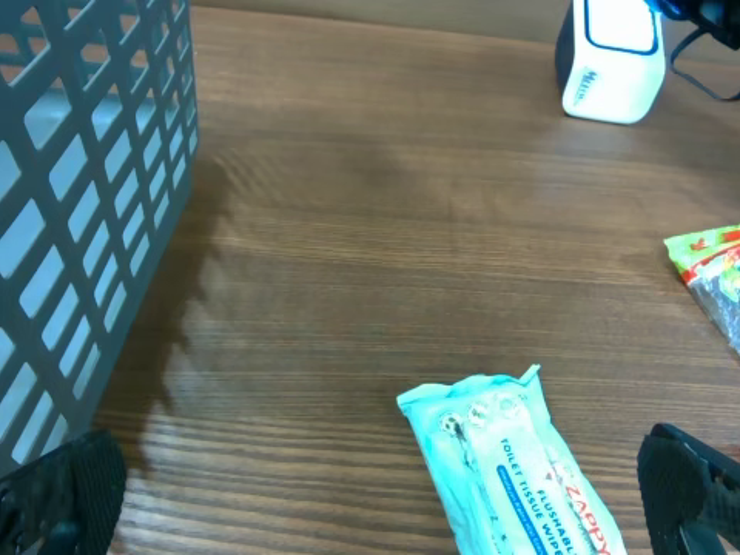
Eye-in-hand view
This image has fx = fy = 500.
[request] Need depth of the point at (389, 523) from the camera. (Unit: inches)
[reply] 9.9 inches, roughly.
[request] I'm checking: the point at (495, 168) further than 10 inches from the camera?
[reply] yes
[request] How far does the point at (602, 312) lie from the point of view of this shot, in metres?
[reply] It's 0.346 metres away.
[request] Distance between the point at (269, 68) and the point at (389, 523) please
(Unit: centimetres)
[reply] Looks like 43.8 centimetres.
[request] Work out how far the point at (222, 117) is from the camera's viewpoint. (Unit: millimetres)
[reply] The camera is 452 millimetres from the point at (222, 117).
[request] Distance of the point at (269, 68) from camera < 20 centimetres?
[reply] no
